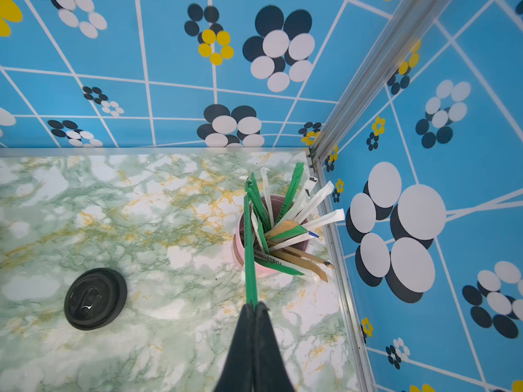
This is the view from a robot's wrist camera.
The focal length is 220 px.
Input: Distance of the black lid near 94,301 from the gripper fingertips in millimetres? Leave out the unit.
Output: 387
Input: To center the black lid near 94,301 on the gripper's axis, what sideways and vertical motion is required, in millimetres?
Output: left: 253 / down: 227
